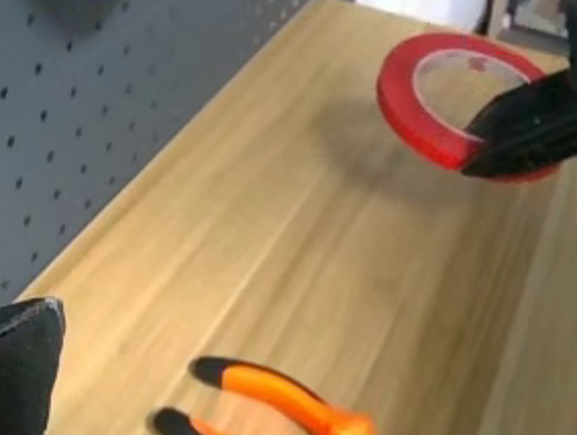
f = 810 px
From the camera, how far is the surface at column 13, row 139? No need to be exact.

around 36 centimeters

How far away from the viewer does the surface at column 392, row 305 sit? No need to be exact.

around 43 centimeters

Say the depth of the surface at column 315, row 258. No need to be exact.

around 45 centimeters

Out of the surface at column 62, row 107 and the surface at column 158, row 215, which is closer in?

the surface at column 62, row 107

